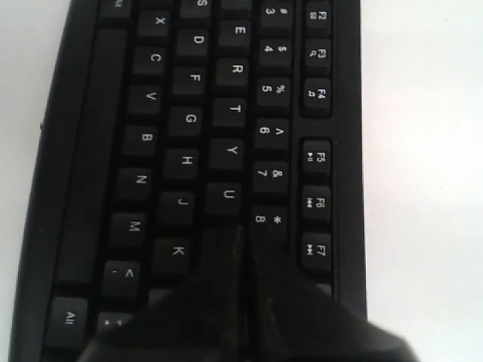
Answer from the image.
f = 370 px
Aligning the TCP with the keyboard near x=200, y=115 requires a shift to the left.
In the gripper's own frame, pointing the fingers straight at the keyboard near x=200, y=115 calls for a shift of 1.9cm to the left and 3.7cm up.
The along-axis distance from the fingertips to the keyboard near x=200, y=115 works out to 6.1cm.
